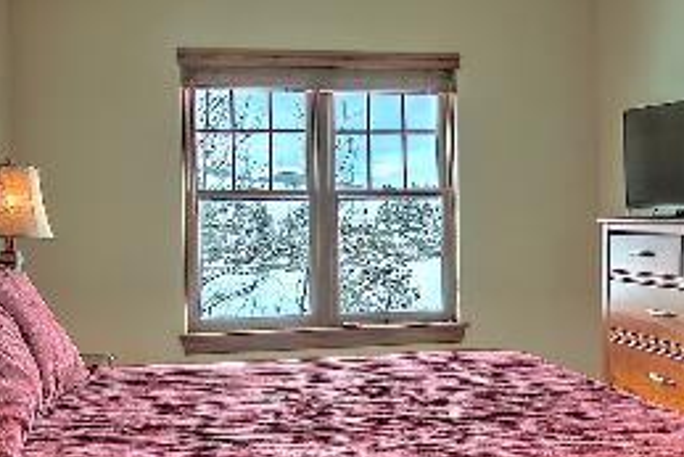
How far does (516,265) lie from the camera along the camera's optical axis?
5.19 metres

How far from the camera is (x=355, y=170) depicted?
16.9ft

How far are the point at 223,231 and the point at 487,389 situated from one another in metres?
2.66

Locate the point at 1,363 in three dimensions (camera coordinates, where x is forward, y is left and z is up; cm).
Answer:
(186, 65, -26)

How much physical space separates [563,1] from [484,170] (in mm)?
1005

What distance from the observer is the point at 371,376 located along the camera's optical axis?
2.81m

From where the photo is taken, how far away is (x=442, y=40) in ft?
16.7

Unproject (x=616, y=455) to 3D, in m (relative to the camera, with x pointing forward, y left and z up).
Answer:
(1.87, -0.52, -0.43)

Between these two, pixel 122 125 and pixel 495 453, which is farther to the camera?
pixel 122 125

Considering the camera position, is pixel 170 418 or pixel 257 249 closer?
pixel 170 418

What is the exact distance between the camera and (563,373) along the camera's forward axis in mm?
2795

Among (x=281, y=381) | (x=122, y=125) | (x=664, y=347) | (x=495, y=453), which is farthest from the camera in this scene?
(x=122, y=125)

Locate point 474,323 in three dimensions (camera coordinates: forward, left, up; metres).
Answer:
(5.16, -0.70, -0.50)

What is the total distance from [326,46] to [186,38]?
2.31ft

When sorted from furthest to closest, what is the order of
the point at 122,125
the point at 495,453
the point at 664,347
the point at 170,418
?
the point at 122,125 → the point at 664,347 → the point at 170,418 → the point at 495,453

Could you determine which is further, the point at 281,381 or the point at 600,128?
the point at 600,128

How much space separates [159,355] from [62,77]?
1.46 m

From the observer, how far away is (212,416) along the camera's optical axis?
2.35m

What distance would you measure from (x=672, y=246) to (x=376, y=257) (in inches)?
73.6

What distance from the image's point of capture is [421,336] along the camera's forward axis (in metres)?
5.13

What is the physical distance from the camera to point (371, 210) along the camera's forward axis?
5.18m

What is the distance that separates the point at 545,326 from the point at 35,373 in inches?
136

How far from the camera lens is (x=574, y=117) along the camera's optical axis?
5231 mm
